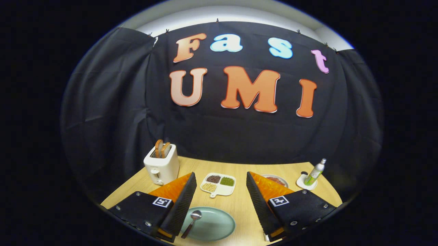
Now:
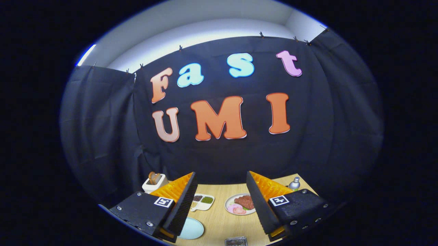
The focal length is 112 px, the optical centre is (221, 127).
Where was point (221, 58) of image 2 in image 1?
[261, 37]
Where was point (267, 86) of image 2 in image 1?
[301, 72]
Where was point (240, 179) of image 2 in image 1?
[256, 159]
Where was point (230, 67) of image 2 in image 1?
[271, 47]
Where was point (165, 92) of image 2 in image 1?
[193, 53]
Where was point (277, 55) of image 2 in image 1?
[311, 51]
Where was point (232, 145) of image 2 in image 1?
[257, 119]
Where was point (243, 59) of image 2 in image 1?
[283, 44]
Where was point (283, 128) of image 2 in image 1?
[307, 113]
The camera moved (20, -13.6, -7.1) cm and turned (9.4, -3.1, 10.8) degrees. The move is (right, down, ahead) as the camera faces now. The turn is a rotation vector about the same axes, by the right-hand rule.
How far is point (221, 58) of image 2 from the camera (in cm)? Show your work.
Same point in image 1: (261, 37)
Lens distortion: too large to triangulate
Depth by eye ~ 69.3 cm
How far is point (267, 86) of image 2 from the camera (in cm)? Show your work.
Same point in image 1: (301, 72)
Lens distortion: too large to triangulate
Depth by eye ~ 65.5 cm
